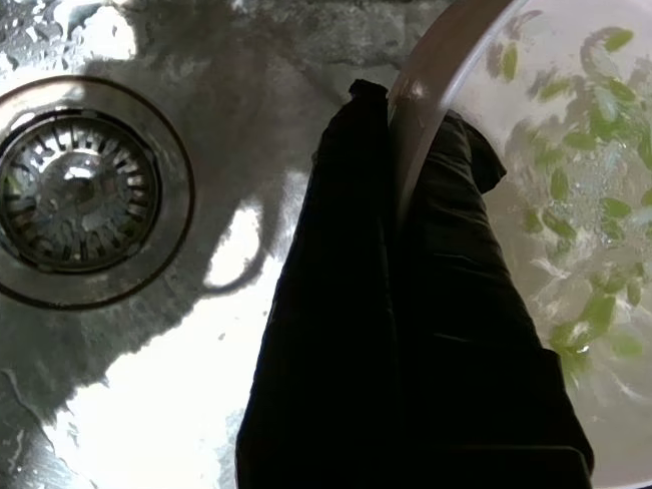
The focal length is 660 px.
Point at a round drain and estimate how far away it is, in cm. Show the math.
Location: (69, 174)
Edges: (68, 78), (68, 307)
Size in the image = 307 - 78 = 229 px
Physical size ~ 11.4 cm
Depth = focal length * physical size / size in the image = 660 * 11.4 / 229 = 32.9 cm
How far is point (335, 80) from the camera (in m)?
0.352
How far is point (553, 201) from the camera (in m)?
0.166
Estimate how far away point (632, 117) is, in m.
0.164
